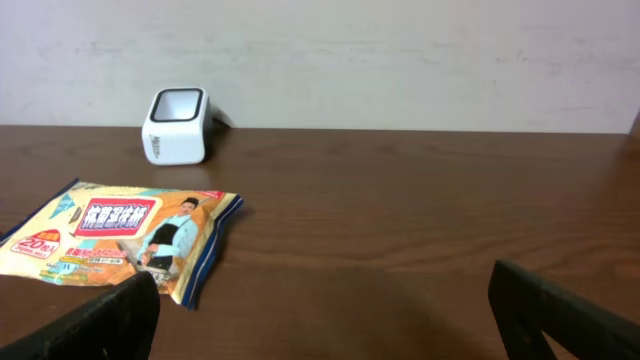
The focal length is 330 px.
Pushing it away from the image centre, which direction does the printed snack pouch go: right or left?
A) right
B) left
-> B
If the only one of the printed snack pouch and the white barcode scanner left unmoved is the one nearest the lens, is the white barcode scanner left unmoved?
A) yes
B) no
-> B
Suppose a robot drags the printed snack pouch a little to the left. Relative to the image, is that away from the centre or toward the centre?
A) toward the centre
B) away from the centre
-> B
